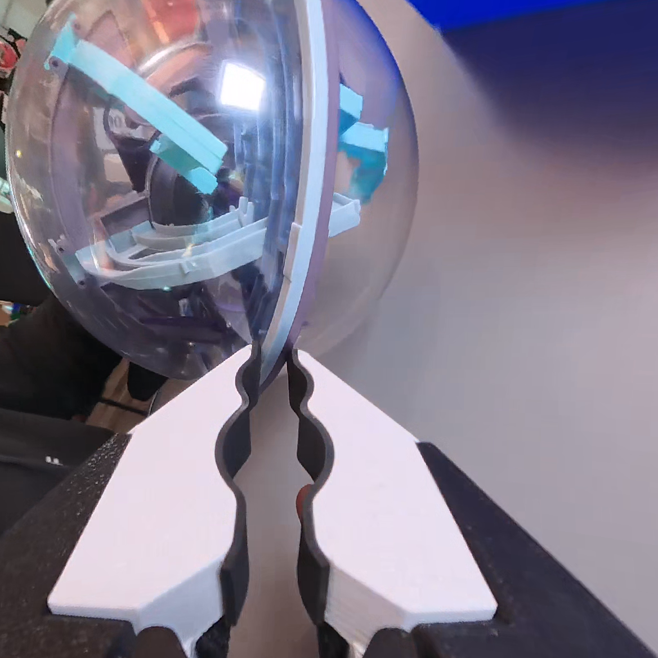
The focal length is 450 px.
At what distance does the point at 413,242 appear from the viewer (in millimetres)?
249

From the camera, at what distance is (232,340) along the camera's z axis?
0.151 m

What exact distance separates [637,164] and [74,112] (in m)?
0.187

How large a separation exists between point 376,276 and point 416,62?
0.713ft

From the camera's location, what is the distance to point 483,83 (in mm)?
265

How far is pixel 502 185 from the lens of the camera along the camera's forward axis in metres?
0.222

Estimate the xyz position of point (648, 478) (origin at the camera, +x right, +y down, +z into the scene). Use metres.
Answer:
(0.086, 0.043, 0.131)

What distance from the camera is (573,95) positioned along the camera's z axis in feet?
0.711

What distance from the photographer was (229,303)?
0.474 ft

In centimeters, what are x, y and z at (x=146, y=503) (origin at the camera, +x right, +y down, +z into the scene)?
(-3.2, 3.1, 7.2)

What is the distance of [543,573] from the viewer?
2.67 inches

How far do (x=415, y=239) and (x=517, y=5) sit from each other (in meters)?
0.122

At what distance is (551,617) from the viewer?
6.1 centimetres

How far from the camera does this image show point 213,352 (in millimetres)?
156

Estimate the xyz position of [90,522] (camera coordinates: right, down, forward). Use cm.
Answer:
(-4.0, 3.2, 6.7)
